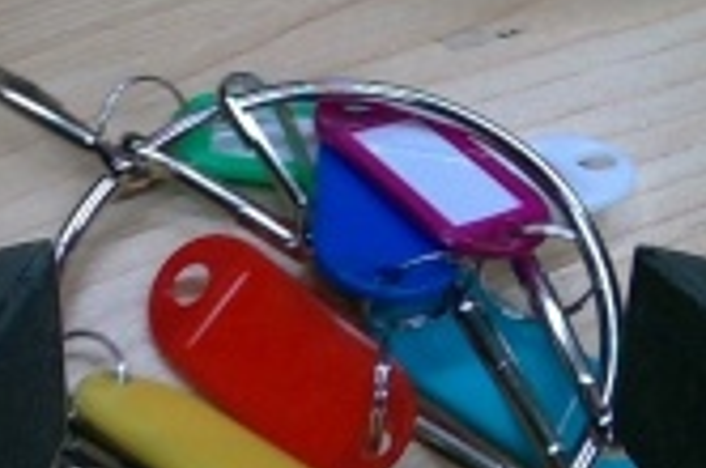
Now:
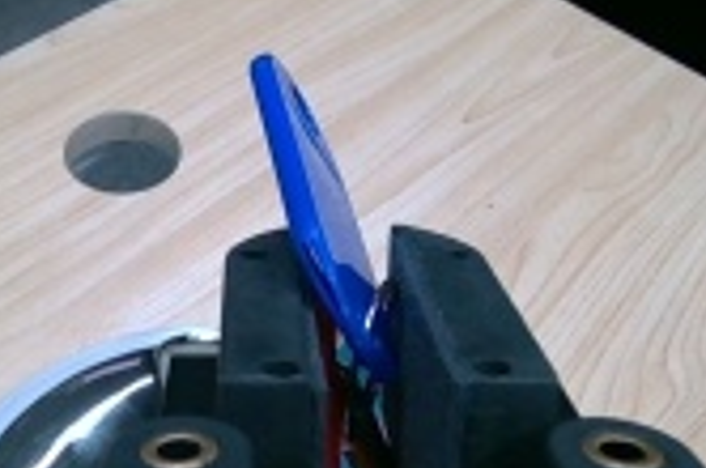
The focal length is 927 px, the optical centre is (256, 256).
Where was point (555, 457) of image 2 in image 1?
on the gripper
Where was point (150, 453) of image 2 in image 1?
on the gripper
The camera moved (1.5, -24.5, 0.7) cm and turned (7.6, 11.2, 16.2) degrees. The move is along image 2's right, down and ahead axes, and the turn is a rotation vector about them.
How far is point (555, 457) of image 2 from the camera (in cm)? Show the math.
In image 1: it moves with the camera, so can't triangulate
Estimated depth: about 7.0 cm
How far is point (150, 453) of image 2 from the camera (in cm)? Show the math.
In image 1: it moves with the camera, so can't triangulate
Estimated depth: about 7.2 cm
